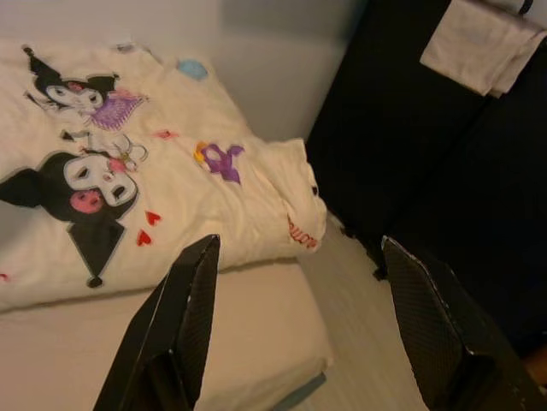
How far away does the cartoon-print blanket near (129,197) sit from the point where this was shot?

about 54.5 centimeters

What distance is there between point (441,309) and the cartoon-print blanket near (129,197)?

about 54.0 centimeters

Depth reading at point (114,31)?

about 88.8 centimeters

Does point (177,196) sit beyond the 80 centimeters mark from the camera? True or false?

false

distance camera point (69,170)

about 54.2 centimeters

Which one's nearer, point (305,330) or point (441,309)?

point (441,309)

